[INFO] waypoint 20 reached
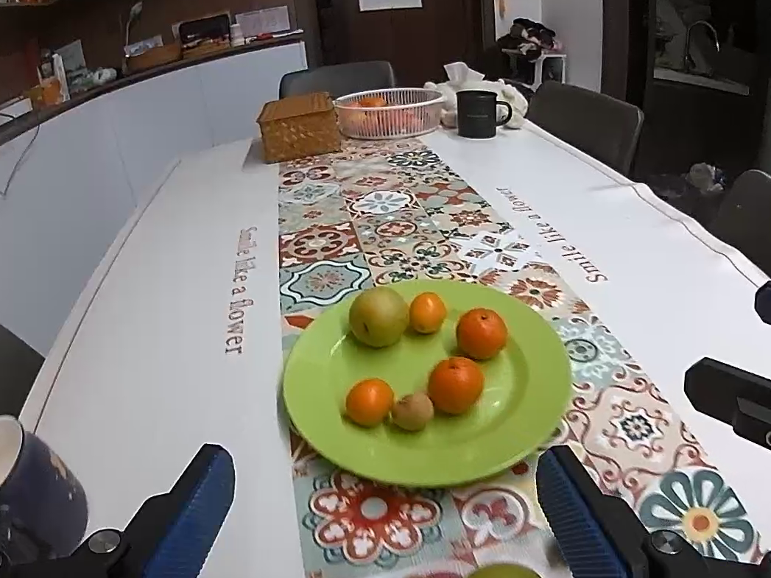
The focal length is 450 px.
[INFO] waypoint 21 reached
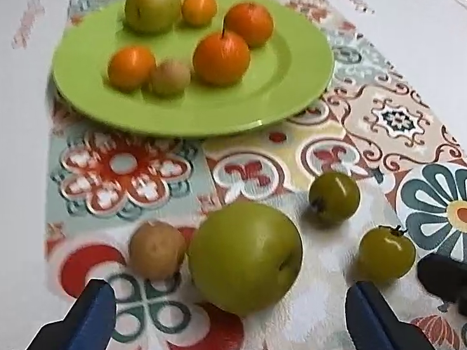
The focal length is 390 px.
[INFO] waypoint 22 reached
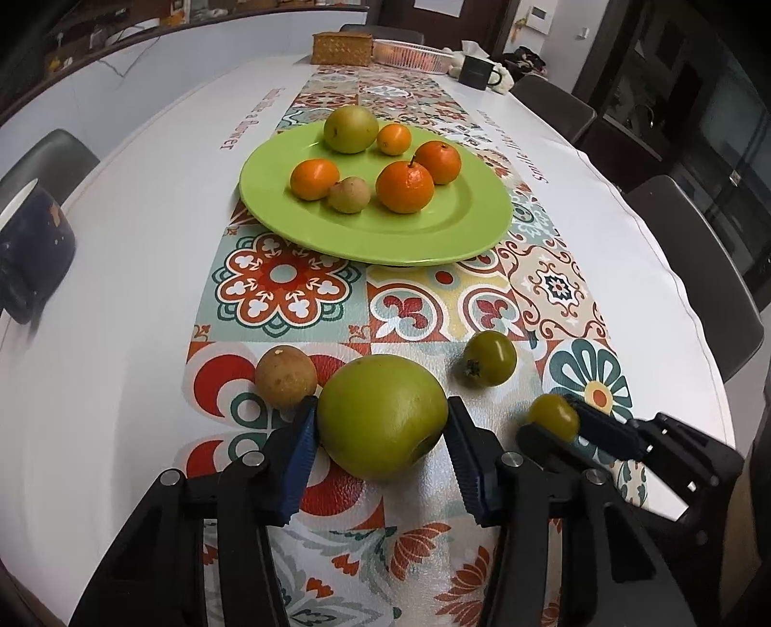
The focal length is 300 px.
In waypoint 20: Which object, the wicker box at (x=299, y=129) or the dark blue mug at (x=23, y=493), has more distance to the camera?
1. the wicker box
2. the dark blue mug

1.

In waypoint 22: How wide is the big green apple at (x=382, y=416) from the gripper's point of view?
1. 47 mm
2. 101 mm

1.

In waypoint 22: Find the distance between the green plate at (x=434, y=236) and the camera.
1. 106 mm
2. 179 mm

2.

